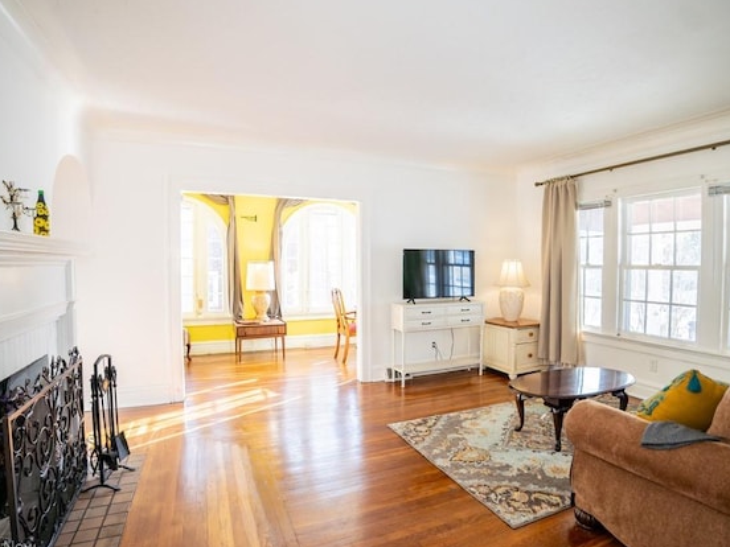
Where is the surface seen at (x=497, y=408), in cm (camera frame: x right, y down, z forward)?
(125, 127, 400)

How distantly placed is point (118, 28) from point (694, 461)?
336 cm

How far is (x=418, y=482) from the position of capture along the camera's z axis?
8.94 ft

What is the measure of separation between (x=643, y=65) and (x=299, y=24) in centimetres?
211

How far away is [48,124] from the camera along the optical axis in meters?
2.81

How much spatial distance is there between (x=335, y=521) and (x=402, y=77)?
270 centimetres

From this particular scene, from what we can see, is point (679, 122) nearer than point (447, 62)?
No

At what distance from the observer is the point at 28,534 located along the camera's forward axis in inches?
73.5

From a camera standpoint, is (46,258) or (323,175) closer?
(46,258)

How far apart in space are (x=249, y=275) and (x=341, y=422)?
3.19m

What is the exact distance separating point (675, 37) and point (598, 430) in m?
2.15

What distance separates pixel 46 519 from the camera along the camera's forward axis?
2103mm

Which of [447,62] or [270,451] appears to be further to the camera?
[270,451]

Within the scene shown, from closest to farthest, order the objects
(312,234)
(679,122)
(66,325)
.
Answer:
(66,325) → (679,122) → (312,234)

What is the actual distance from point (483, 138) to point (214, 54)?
2626mm

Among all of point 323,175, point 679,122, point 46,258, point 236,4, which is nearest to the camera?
point 236,4

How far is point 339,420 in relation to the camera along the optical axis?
3837 mm

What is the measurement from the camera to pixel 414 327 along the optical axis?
492 cm

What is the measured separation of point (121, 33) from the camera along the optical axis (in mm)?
2377

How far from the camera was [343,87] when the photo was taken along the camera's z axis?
3.01 meters

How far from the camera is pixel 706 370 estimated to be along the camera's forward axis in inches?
146

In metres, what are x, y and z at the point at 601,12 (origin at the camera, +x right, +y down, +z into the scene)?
(1.16, -1.28, 2.08)

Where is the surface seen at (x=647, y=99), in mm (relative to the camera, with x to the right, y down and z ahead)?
(2143, -1318, 3192)
